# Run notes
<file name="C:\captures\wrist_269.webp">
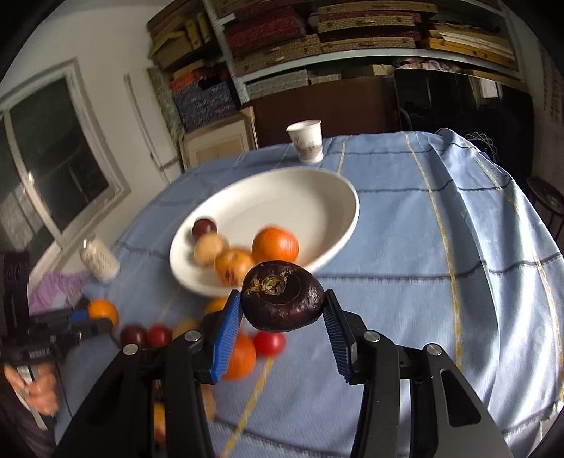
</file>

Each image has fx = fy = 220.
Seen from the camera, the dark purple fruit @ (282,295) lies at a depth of 11.2 cm.
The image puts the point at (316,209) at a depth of 30.0 cm.
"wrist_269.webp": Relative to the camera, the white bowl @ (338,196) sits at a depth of 28.1 cm.
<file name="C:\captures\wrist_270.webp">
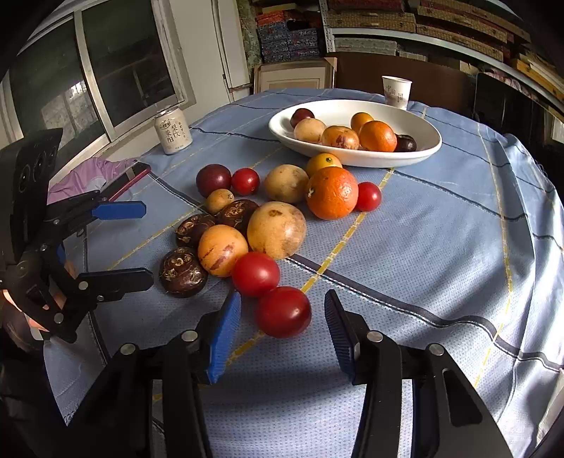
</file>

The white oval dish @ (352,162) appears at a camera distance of 21.1 cm.
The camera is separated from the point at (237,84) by 131.2 cm.
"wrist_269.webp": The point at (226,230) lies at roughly 32.7 cm from the camera.
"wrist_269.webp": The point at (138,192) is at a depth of 123.1 cm.
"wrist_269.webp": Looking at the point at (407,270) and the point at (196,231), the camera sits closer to the point at (407,270).
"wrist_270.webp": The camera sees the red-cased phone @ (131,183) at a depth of 32.4 cm.
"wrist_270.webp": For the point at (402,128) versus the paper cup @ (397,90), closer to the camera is the point at (402,128).
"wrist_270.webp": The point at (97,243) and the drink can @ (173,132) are 25.0 cm apart.
